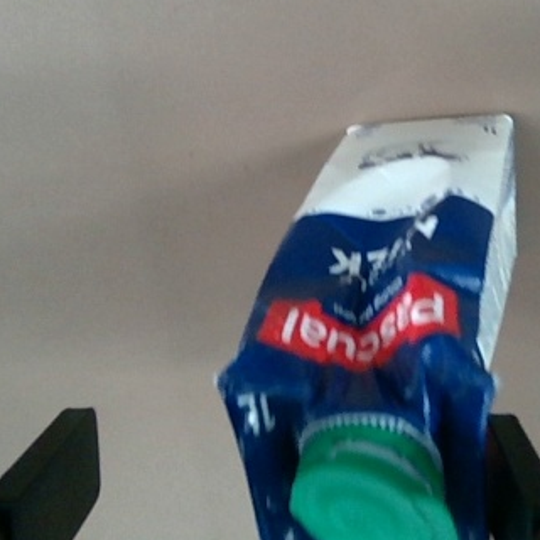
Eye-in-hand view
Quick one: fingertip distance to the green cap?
Distance is 4.1 cm.
